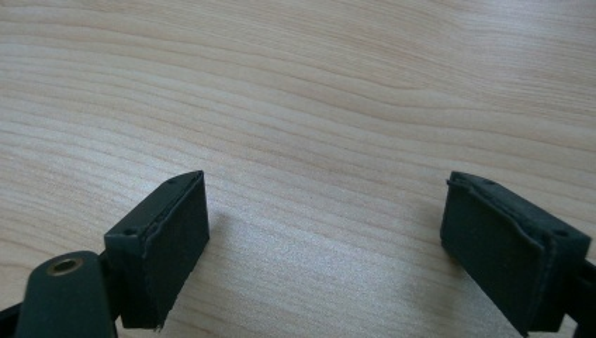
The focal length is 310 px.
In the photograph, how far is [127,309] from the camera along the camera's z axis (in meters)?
0.06

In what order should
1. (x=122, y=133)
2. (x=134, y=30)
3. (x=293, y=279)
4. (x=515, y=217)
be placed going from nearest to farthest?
(x=515, y=217) < (x=293, y=279) < (x=122, y=133) < (x=134, y=30)

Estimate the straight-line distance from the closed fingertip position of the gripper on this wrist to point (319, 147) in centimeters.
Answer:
1.6

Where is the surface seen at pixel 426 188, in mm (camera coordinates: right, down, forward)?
(47, 7, 111)

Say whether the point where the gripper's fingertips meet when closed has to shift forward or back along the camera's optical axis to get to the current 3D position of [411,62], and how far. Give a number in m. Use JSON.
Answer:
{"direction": "forward", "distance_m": 0.027}

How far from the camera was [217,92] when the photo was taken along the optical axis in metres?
0.13

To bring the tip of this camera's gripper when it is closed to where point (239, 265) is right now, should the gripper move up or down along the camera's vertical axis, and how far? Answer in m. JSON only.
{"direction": "down", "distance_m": 0.025}

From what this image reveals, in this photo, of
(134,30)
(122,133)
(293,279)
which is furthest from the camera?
(134,30)

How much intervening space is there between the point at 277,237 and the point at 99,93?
0.333 feet

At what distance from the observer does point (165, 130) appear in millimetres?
123

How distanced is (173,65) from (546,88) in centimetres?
16.6

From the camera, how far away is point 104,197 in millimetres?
109

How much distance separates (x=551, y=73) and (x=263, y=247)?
14.6 centimetres

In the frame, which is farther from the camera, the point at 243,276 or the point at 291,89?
the point at 291,89

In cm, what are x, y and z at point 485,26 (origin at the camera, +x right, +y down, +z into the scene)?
(9.4, -7.1, 15.1)

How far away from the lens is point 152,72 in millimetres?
138

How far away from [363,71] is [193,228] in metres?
0.10

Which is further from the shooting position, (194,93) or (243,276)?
(194,93)

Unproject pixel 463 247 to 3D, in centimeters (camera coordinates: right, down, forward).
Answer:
(4.3, 2.0, 7.9)

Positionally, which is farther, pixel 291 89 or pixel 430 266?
pixel 291 89

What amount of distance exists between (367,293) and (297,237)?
1.11 inches

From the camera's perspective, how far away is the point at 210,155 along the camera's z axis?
0.12 m

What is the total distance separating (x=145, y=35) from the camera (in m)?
0.15

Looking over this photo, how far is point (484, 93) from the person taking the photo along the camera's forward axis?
0.13m

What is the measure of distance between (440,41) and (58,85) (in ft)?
0.58

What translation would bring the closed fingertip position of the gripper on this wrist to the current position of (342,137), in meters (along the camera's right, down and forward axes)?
(0.009, -0.019, 0.009)

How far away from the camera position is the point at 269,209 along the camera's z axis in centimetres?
10.8
